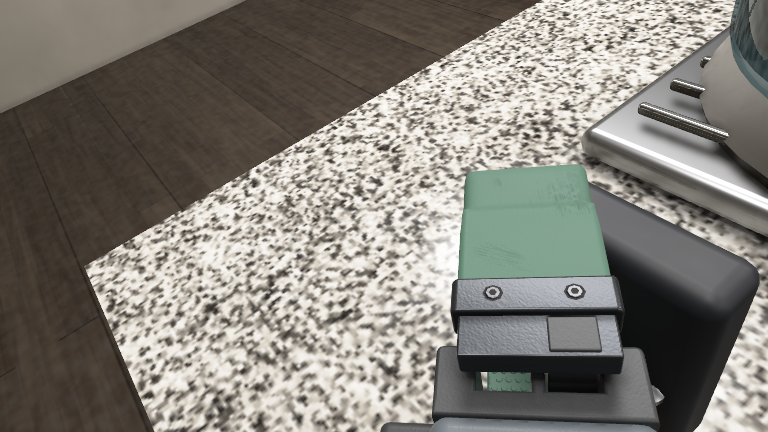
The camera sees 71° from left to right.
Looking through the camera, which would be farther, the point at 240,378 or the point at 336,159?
the point at 336,159

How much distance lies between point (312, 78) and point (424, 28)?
0.623 metres

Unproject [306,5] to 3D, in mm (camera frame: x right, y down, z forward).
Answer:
(-463, -1257, 3221)

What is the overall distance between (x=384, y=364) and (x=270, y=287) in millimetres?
123

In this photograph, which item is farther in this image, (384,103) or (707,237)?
(384,103)

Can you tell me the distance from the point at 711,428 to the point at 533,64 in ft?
1.355

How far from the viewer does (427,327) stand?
37.4cm

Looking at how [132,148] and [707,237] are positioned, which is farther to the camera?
[132,148]

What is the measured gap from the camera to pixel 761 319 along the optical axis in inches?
12.97

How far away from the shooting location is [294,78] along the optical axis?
2.571 metres

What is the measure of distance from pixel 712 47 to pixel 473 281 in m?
0.484

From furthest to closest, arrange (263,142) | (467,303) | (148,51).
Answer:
(148,51) > (263,142) > (467,303)

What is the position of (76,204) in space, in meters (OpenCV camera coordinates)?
(-1.234, -0.046, 2.166)

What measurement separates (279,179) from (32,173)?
240.0cm

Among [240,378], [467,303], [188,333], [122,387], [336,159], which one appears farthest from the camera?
[122,387]

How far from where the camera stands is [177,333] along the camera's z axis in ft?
1.368

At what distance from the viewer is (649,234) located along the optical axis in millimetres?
192

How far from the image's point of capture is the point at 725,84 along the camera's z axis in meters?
0.402

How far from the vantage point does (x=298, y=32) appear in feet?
9.696

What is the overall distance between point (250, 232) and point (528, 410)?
1.278 feet

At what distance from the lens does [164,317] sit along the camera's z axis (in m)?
0.432

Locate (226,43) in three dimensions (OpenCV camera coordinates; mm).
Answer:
(-890, -975, 3050)

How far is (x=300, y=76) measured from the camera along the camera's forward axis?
2573 mm
